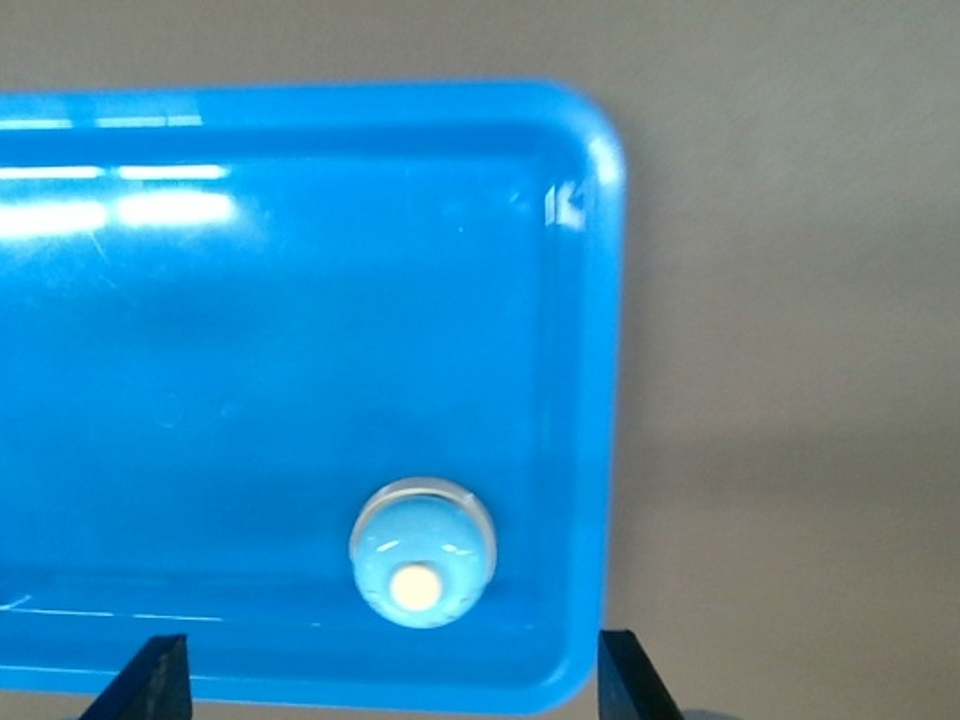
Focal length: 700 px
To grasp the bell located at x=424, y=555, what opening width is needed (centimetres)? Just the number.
6.4
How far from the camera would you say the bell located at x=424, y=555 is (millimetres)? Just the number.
285
